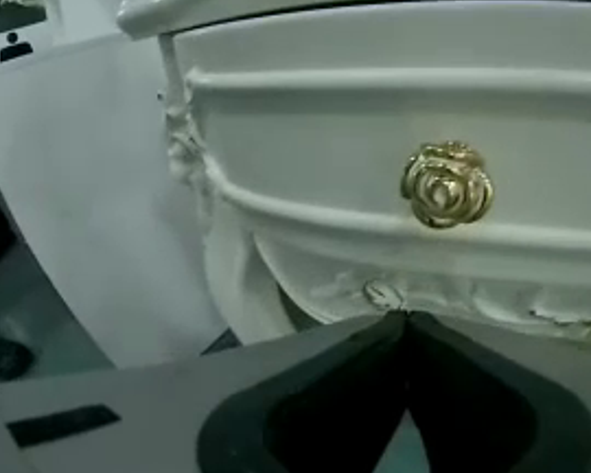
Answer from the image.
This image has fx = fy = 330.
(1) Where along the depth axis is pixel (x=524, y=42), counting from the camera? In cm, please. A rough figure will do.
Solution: 7 cm
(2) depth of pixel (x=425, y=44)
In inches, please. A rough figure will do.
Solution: 4 in
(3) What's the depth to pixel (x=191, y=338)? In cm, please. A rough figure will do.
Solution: 84 cm
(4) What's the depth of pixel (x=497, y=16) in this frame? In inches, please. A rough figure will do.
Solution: 3 in
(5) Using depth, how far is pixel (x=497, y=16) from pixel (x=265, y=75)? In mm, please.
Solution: 95 mm
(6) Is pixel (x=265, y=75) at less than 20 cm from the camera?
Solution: yes
